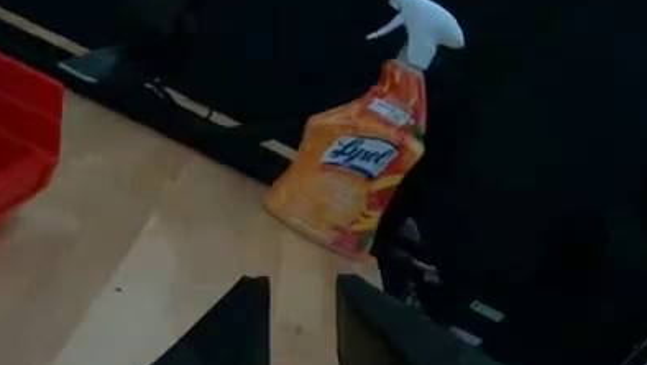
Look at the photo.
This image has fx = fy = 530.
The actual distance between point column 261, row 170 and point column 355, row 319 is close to 0.60 m.
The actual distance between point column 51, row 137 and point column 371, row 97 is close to 0.32 m.
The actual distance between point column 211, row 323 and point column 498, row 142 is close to 0.72 m.
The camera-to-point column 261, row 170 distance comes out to 0.68 m.
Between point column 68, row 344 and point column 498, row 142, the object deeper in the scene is point column 498, row 142.
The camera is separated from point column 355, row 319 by 0.09 m.
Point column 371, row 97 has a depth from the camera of 0.57 m.
